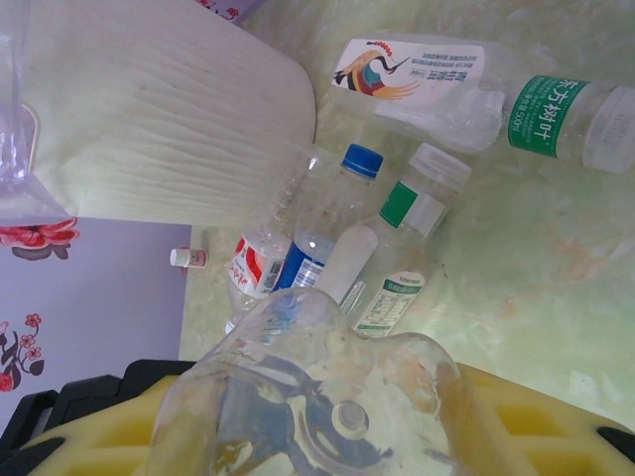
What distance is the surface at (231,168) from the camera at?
Its depth is about 0.371 metres.
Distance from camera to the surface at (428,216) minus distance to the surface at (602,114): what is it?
The surface at (428,216) is 0.089 metres farther back.
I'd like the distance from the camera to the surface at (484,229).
I'd estimate 0.264 metres.
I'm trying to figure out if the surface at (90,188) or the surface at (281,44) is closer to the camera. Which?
The surface at (90,188) is the nearer one.
